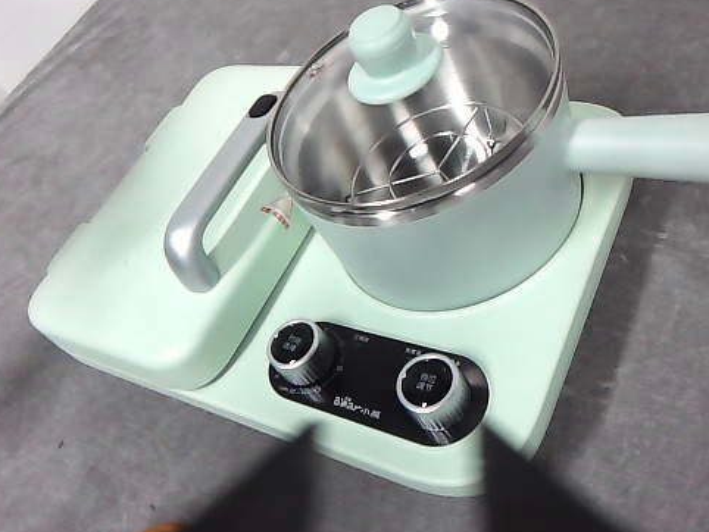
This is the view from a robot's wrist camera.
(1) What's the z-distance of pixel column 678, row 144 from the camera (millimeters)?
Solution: I'd estimate 287 millimeters.
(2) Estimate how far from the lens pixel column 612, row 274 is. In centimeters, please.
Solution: That's 39.3 centimeters.
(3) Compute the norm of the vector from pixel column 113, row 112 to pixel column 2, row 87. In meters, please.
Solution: Somewhere around 0.970 meters.
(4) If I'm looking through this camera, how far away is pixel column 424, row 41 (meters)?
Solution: Its depth is about 0.317 meters.
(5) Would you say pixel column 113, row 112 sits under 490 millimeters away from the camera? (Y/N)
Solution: N
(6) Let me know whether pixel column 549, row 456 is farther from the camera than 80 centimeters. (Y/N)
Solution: N
